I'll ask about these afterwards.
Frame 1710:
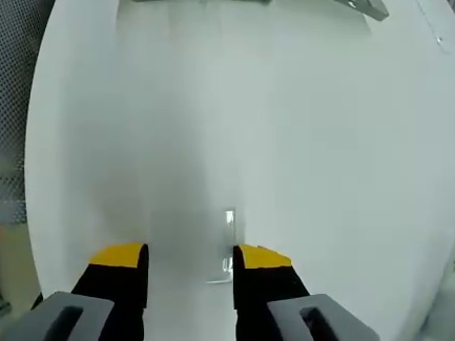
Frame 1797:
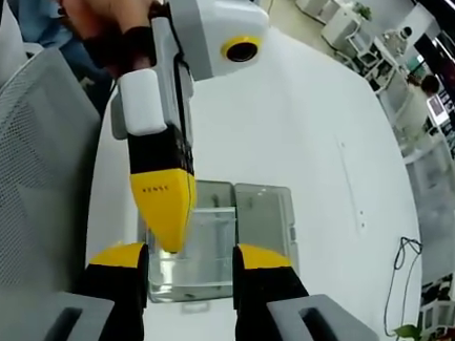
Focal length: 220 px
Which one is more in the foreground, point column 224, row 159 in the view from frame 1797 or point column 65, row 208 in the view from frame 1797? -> point column 65, row 208 in the view from frame 1797
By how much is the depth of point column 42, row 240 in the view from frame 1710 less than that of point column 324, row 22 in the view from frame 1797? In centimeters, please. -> 349.1
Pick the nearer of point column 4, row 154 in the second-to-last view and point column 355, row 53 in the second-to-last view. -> point column 4, row 154 in the second-to-last view
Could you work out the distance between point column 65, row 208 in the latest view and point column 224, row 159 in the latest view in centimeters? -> 26.1
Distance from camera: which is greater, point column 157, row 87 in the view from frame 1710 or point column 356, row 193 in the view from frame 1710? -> point column 356, row 193 in the view from frame 1710
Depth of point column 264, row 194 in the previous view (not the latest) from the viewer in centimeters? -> 13.1
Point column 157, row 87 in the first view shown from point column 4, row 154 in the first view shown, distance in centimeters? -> 11.9
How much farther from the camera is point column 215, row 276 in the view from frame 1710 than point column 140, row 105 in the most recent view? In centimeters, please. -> 3.1
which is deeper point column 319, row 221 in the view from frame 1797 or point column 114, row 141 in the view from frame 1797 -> point column 319, row 221 in the view from frame 1797
